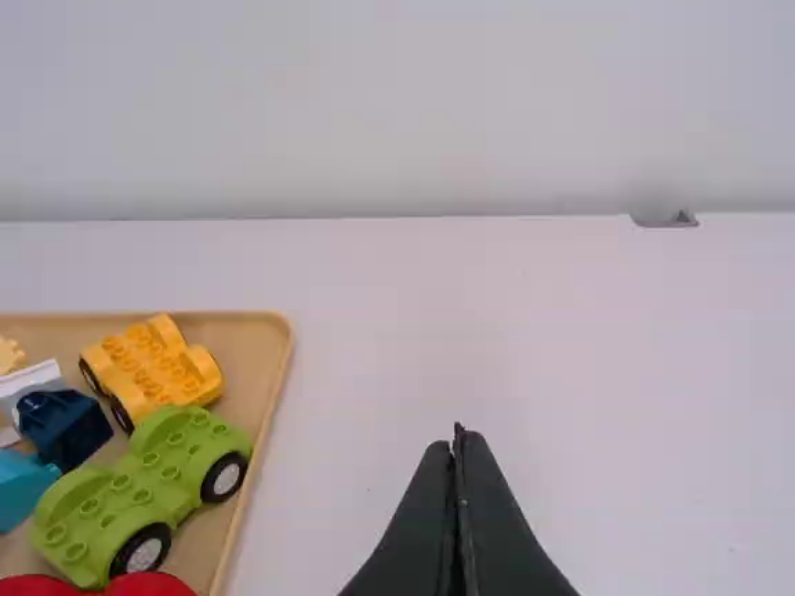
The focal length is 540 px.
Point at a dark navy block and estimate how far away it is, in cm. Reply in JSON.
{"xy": [62, 428], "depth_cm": 28.8}
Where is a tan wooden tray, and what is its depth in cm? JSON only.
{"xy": [251, 349], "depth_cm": 38.7}
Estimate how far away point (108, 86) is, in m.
0.511
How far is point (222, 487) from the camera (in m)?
0.280
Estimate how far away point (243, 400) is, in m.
0.345
